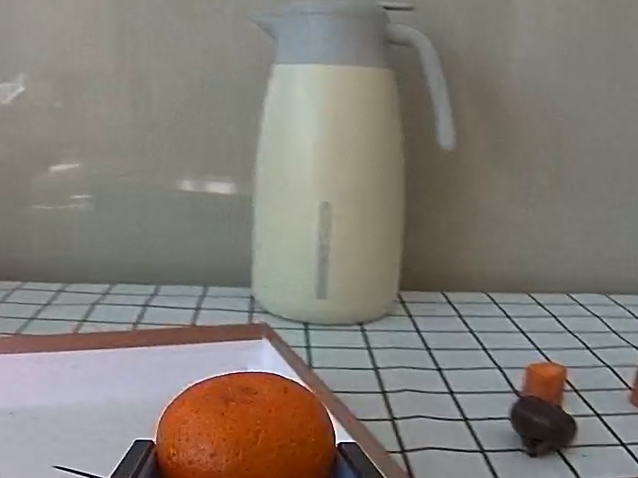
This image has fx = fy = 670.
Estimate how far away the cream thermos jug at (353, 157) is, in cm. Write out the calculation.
True size: about 26.6 cm
Endpoints: (353, 322), (354, 0)
Apparent size = sqrt((354 - 353)^2 + (322 - 0)^2) = 322 px
Distance from the camera = focal length * true size / apparent size = 670 * 26.6 / 322 = 55.3 cm
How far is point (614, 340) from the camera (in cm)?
52.3
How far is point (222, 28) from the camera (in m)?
0.633
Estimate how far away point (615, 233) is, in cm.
66.0
